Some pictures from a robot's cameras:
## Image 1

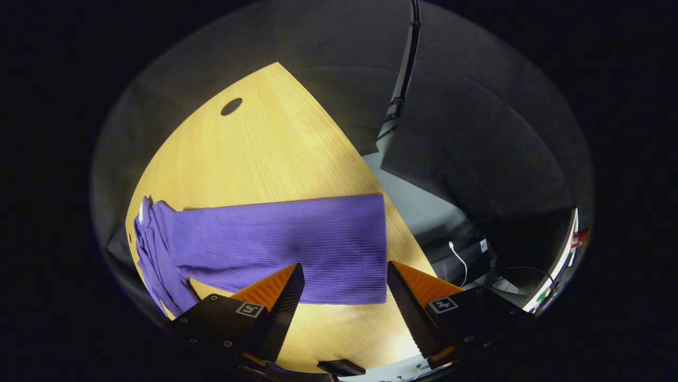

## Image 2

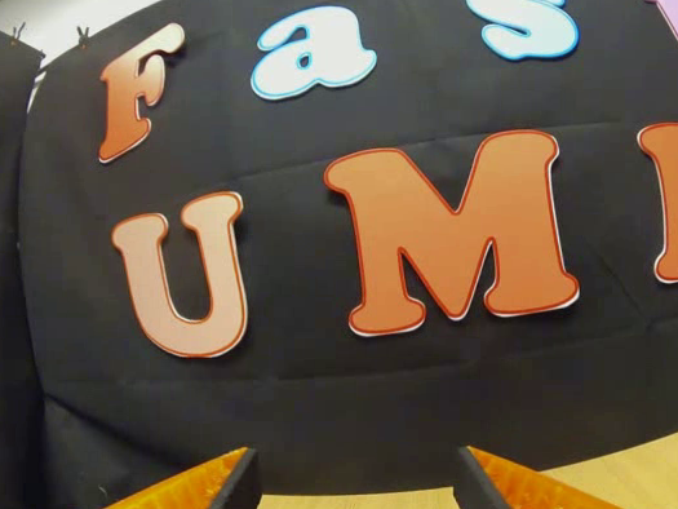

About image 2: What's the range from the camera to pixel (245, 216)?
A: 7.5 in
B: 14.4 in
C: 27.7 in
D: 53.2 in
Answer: C
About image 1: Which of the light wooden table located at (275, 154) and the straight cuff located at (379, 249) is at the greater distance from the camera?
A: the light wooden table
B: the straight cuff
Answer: A
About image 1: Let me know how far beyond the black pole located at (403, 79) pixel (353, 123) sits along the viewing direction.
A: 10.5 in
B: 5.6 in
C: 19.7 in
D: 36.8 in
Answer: A
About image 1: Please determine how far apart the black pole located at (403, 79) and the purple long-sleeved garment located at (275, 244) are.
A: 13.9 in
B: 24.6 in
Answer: B
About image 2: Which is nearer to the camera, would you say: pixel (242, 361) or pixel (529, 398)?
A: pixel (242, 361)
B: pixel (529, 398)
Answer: B
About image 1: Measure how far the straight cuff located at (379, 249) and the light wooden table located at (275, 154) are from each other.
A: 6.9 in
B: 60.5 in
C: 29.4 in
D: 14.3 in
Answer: A
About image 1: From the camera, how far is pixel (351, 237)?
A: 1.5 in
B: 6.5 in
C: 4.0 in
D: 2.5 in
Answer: B
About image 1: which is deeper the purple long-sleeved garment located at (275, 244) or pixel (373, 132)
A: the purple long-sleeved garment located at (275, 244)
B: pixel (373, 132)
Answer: B
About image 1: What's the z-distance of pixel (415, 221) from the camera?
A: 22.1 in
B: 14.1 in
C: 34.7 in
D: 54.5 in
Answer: C
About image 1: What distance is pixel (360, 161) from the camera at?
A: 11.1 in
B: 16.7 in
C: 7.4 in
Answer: C
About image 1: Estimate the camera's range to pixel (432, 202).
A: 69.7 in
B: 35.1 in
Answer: B
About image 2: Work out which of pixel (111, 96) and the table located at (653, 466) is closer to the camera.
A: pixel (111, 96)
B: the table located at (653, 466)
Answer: B
